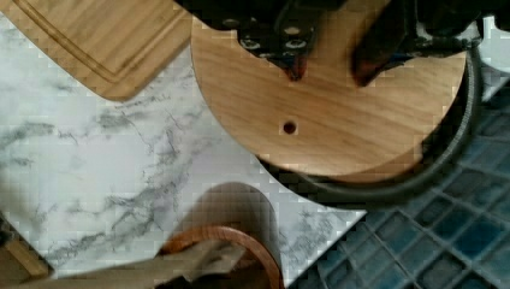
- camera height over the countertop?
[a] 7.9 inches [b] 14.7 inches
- [b] 14.7 inches
